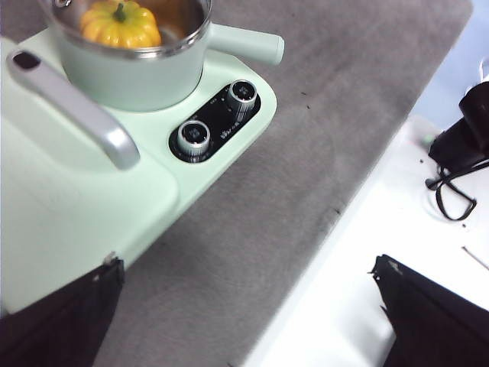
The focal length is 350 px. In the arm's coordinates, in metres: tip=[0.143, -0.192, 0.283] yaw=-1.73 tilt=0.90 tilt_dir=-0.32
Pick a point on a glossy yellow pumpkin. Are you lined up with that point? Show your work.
Glossy yellow pumpkin: at (116, 23)
Where the gripper would land if lowered straight down: (202, 343)
Error right in the picture ≈ -0.112 m
Error up in the picture ≈ 0.278 m
Picture right, in the arm's axes = (cos(yaw), sin(yaw)) = (cos(-1.73), sin(-1.73)) = (-0.159, -0.987)
Picture up, in the arm's axes = (-sin(yaw), cos(yaw)) = (0.987, -0.159)
Move = error right * picture right + error up * picture up = -0.112 * (-0.159, -0.987) + 0.278 * (0.987, -0.159) = (0.292, 0.066) m
New position = tip + move = (0.143, -0.192) + (0.292, 0.066) = (0.435, -0.126) m
Length of the move = sqrt(0.292^2 + 0.066^2) = 0.299 m
Lined up (within 0.02 m)? 0.299 >= 0.02, so no
